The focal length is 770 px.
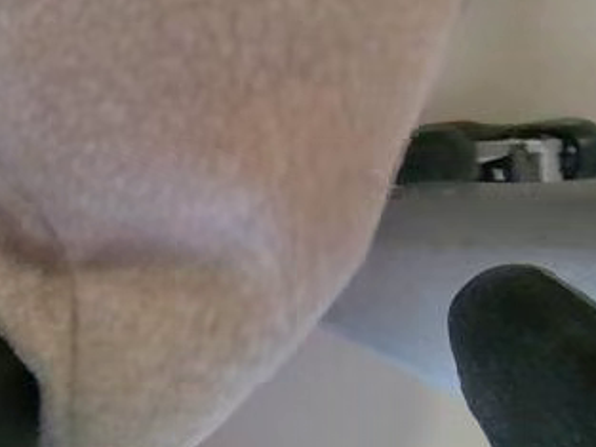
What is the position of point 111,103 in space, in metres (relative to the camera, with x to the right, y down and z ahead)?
(-0.017, -0.011, 0.070)

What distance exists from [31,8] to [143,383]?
0.039m

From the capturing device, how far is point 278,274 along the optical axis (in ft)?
0.268

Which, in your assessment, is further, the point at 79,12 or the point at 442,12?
the point at 442,12

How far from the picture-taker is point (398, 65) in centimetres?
8.5

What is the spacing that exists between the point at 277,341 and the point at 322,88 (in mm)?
28

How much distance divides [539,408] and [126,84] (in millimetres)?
54

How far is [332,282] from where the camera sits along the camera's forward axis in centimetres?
9.1

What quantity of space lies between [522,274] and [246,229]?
0.124ft

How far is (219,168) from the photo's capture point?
2.84 inches

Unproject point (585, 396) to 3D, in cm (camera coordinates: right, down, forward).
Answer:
(2.7, 1.7, 7.9)

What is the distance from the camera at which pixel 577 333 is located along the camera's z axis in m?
0.085

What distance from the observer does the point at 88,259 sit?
0.251ft

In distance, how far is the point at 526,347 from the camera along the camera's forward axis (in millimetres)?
90

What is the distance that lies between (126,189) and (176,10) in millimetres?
17

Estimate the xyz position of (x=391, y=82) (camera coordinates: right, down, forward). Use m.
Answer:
(0.010, -0.015, 0.086)

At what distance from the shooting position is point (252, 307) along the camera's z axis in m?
0.081

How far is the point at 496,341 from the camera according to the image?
9.4 centimetres
